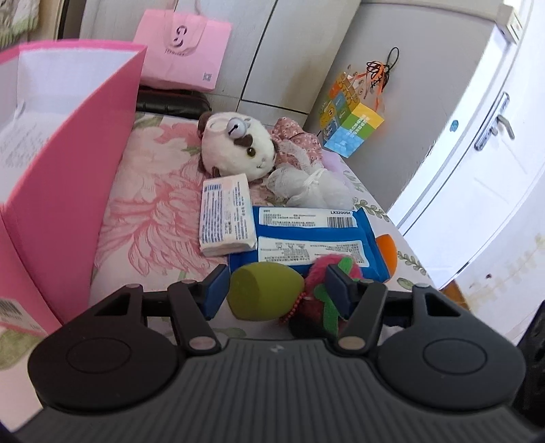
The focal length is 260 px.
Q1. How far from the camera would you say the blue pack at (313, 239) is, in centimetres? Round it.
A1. 21 cm

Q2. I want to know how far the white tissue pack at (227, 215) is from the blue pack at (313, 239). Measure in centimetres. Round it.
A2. 8 cm

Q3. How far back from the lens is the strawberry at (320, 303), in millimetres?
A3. 147 mm

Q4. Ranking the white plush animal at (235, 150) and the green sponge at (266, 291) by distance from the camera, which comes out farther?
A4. The white plush animal

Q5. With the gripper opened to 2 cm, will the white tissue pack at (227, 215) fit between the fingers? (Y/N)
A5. N

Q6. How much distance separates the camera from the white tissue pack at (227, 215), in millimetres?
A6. 193 mm

